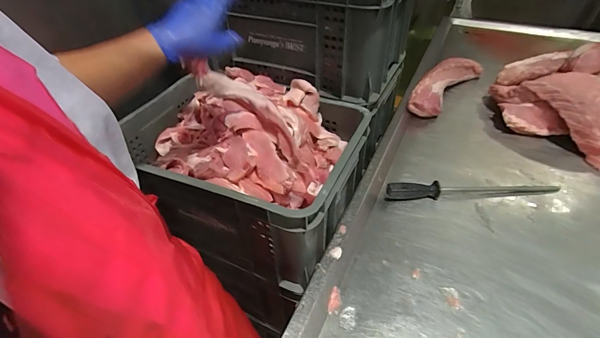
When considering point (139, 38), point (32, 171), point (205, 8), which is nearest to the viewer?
point (32, 171)

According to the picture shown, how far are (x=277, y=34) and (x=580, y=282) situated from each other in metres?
0.782

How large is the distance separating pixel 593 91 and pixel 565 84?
76mm

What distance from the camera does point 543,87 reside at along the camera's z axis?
93.4cm

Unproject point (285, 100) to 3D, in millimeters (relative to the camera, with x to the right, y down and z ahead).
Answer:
(-31, -147, 731)

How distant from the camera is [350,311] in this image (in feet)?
1.934

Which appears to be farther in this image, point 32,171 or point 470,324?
point 470,324

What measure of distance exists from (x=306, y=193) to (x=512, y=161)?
22.90 inches

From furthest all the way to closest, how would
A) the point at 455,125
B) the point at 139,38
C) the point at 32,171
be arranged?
the point at 455,125
the point at 139,38
the point at 32,171

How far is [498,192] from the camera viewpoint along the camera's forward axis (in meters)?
0.800

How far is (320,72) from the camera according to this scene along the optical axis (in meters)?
0.803

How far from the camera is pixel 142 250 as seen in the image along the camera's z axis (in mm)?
270

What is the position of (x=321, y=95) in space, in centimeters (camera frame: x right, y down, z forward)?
(5.2, -17.7, 80.9)

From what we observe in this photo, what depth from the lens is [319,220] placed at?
0.578 m

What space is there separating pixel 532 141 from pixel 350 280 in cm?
71.3

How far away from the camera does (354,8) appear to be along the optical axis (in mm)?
653

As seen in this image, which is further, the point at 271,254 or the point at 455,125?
the point at 455,125

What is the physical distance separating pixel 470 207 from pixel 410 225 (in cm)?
16.0

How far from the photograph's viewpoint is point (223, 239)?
0.713m

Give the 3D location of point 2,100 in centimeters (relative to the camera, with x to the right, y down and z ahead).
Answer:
(-17.6, -4.1, 20.0)

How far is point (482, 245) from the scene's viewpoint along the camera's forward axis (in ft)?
2.269

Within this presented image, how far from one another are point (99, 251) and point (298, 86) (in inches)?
25.49

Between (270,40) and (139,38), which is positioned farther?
(270,40)
